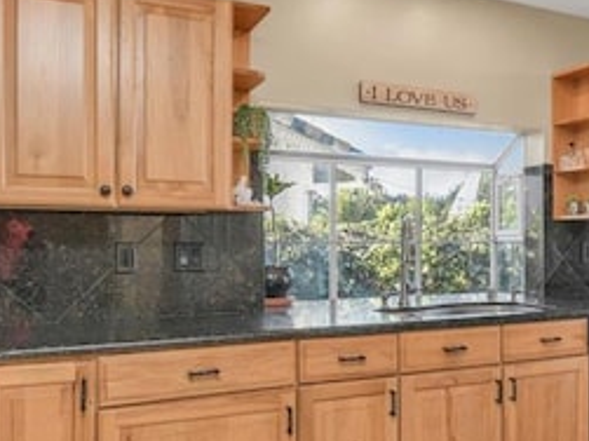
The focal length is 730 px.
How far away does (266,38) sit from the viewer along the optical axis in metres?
3.19

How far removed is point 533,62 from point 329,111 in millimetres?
1204

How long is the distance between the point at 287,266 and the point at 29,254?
1044mm

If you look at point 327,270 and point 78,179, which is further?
point 327,270

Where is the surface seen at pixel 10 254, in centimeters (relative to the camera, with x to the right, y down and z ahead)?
(-95, 12, 285)

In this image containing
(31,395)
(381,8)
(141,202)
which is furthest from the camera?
(381,8)

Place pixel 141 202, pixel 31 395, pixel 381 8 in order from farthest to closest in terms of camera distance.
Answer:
1. pixel 381 8
2. pixel 141 202
3. pixel 31 395

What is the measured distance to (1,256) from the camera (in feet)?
9.31

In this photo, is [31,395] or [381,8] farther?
[381,8]

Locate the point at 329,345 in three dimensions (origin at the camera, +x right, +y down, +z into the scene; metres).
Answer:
(0.13, 0.43, 2.55)

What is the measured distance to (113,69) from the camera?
2684mm

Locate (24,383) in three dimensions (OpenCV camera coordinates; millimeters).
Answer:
(-730, 464, 2281)

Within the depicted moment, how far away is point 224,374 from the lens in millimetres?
2431

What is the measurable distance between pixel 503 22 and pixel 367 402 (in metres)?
2.11

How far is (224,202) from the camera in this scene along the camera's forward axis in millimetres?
2761

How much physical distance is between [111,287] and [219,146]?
2.21 feet

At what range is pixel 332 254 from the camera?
366cm

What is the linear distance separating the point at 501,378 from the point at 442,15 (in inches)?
69.6

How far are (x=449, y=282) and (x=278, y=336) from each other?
1.67m

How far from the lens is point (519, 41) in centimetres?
366

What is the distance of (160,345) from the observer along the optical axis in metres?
2.37

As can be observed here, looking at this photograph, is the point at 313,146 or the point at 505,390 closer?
the point at 505,390

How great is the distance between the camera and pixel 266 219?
3272mm
